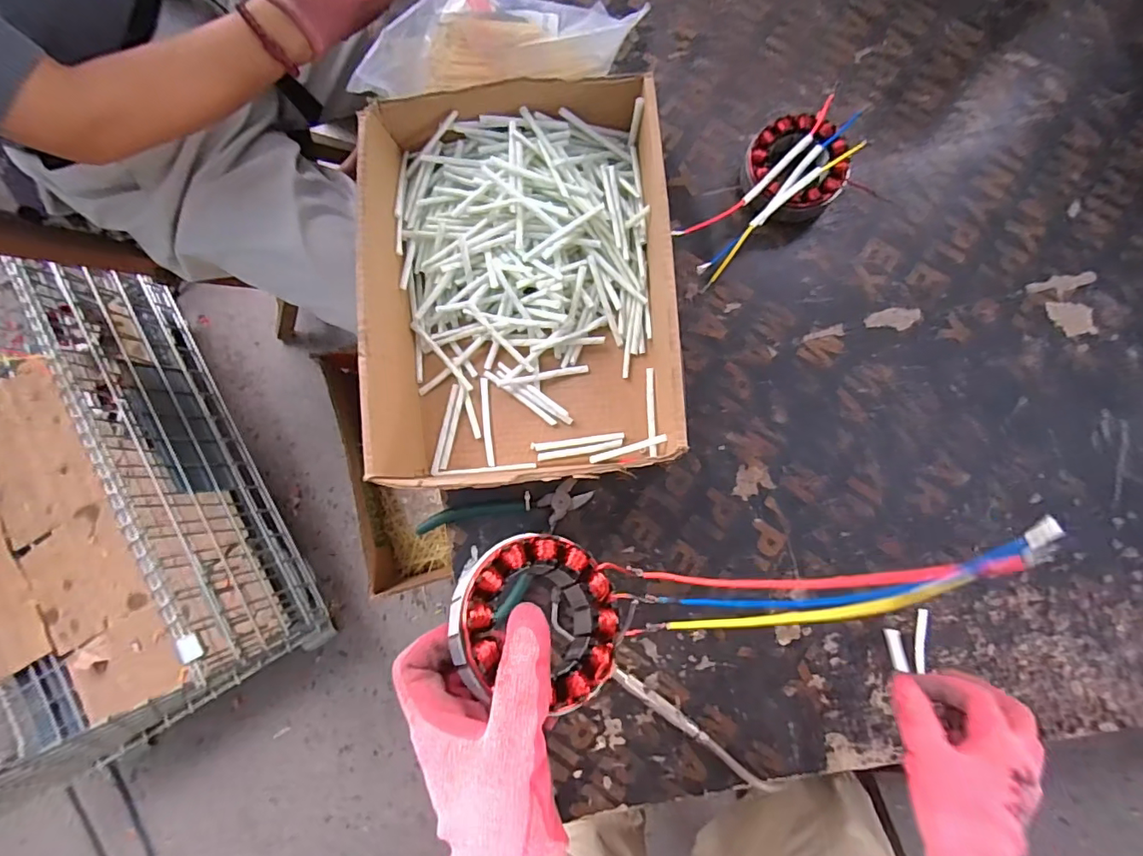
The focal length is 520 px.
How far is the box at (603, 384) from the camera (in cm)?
45.2
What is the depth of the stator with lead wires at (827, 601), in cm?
26.5
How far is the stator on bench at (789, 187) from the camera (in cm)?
47.3
